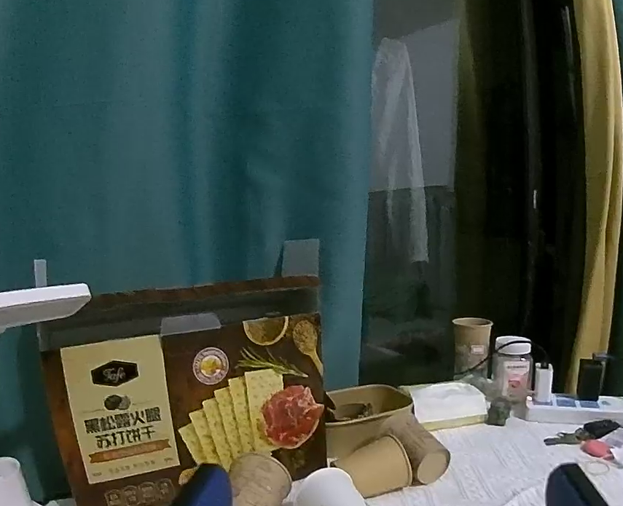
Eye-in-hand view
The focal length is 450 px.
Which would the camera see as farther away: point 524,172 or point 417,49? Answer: point 417,49
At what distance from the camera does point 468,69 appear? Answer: ~53.8in
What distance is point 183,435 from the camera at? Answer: ~17.8in
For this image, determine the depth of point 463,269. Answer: ~53.7in
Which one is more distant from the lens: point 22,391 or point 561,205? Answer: point 561,205
